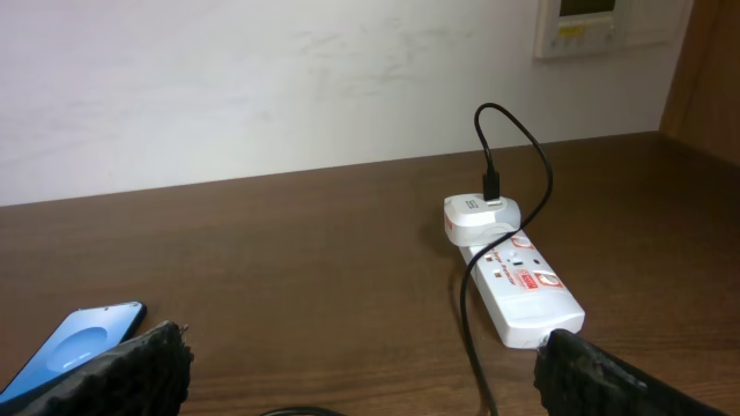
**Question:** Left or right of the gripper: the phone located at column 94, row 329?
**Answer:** Left

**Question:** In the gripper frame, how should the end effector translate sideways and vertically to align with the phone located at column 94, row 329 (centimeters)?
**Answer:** Left: 24.7 cm and down: 16.8 cm

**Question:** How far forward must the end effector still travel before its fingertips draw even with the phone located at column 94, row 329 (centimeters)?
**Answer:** ~18.5 cm

